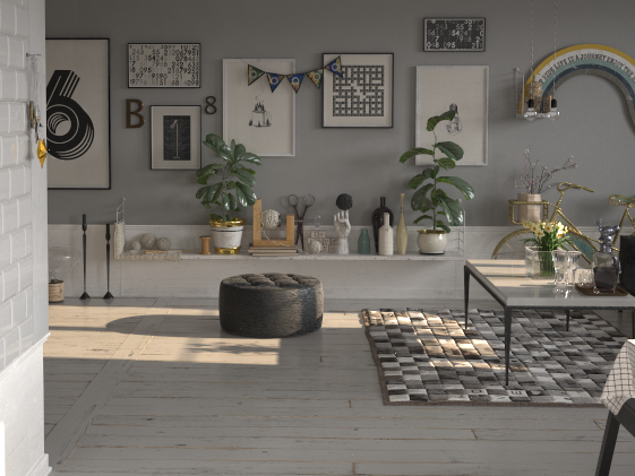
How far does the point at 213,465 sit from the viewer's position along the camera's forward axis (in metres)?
4.37

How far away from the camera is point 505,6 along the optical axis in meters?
8.00

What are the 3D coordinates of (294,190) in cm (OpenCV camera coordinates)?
(-19, -39, 817)

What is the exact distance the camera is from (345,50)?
316 inches

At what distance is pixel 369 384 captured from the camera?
567cm

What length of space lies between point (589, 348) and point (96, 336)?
3235 millimetres

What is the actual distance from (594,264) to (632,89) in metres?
2.92

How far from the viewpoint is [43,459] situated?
4193 mm

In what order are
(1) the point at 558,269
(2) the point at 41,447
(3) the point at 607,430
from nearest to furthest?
(3) the point at 607,430
(2) the point at 41,447
(1) the point at 558,269

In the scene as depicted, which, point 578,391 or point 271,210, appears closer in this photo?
point 578,391

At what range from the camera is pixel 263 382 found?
224 inches

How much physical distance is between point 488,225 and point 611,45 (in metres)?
1.75

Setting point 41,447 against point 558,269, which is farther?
point 558,269

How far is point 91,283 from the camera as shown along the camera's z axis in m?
8.24

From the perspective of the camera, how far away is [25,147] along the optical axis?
3.78m

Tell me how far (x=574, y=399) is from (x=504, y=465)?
3.58 feet

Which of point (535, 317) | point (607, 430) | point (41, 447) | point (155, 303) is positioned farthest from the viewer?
point (155, 303)

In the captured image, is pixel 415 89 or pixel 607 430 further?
pixel 415 89

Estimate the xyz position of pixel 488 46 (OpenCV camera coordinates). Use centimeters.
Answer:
(138, -154, 804)

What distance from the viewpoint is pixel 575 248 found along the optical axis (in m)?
8.04

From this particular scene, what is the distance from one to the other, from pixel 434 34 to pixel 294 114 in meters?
1.29

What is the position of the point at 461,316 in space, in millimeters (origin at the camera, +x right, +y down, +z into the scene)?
(1056, 570, 7486)

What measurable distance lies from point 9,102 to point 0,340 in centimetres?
86
